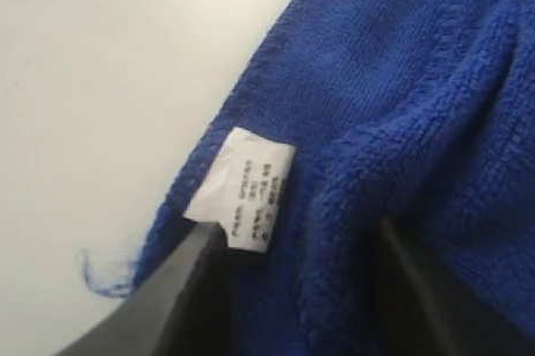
To line up with the white label, the gripper must shift left.
The TCP, moving up or down in the tool frame to center on the white label, needs to go 0.7 cm up.
Only counting the approach direction, the white label is forward of the fingertip plane by 1.6 cm.
